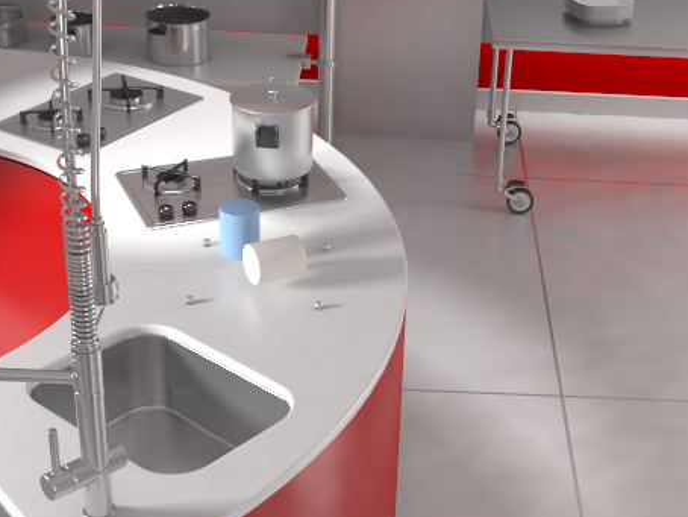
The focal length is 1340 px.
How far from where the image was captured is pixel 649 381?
156 inches

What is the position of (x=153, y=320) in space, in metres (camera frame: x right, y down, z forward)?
(-0.35, 0.12, 2.54)

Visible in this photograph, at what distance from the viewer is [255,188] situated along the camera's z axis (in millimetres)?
3004

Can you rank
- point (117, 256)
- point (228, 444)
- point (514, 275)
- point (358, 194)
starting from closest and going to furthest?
point (228, 444)
point (117, 256)
point (358, 194)
point (514, 275)

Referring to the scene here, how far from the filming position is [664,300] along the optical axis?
4394 millimetres

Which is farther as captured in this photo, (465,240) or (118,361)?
(465,240)

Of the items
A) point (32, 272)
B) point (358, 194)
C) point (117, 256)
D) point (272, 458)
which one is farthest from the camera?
point (32, 272)

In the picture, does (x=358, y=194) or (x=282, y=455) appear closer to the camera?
(x=282, y=455)

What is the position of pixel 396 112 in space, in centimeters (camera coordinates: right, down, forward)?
(21, -59, 547)

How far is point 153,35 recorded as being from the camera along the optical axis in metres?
4.98

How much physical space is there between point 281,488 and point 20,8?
353 cm

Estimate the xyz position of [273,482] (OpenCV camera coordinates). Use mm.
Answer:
(-110, 352, 2118)

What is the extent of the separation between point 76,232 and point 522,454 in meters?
2.10

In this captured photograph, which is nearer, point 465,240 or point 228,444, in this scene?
point 228,444

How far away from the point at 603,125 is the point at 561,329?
1.73m

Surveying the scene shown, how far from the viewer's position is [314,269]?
2724 millimetres

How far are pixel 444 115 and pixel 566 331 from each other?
1.52 m

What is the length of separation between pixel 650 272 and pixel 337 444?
8.35ft

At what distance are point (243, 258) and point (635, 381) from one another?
1746mm

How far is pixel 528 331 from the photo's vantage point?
4.21 m

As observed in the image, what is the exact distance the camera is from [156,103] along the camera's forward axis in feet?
11.3

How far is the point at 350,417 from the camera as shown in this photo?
2.30m

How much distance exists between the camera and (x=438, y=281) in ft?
14.7
